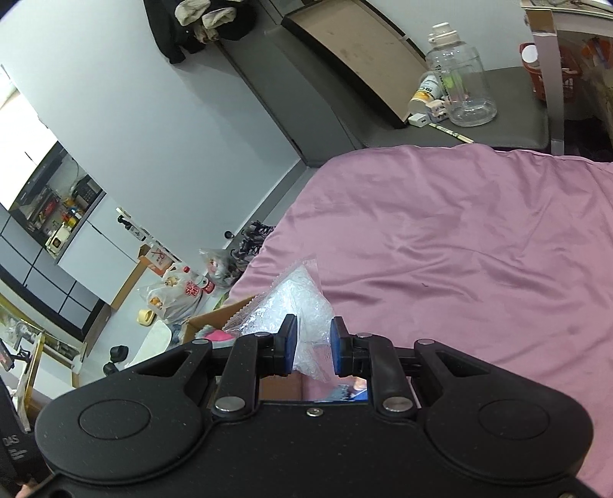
Along the viewing direction, how far away is the point at [399, 156]?
[A] 48cm [B] 25cm
[A]
Distance of the point at [86, 219] relative to the point at [86, 323]?
[A] 122cm [B] 68cm
[A]
between the point at [146, 161] and the point at [310, 119] which is further from camera
[A] the point at [310, 119] [B] the point at [146, 161]
[A]
Which one is farther, camera-wise: the point at [86, 219] or the point at [290, 57]?
[A] the point at [290, 57] [B] the point at [86, 219]
[B]
